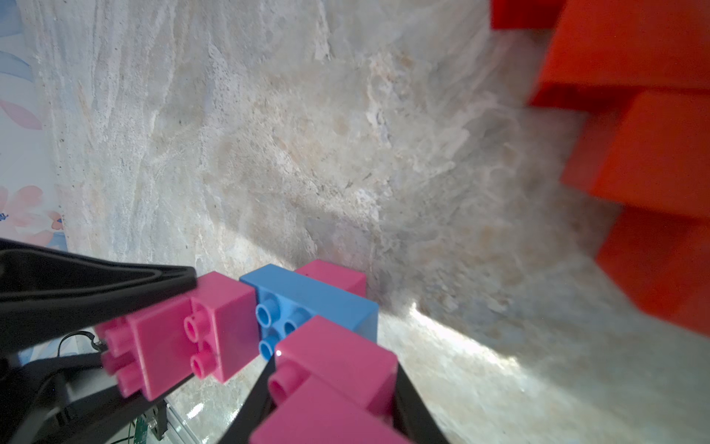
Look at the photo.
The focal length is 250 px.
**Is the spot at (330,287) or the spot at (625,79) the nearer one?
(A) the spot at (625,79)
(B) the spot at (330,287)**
A

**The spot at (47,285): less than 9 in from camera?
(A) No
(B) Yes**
B

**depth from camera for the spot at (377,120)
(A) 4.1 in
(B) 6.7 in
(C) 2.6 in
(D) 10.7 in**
A

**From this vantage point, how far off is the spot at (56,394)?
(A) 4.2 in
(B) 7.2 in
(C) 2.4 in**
A

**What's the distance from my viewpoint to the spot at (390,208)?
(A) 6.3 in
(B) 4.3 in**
B

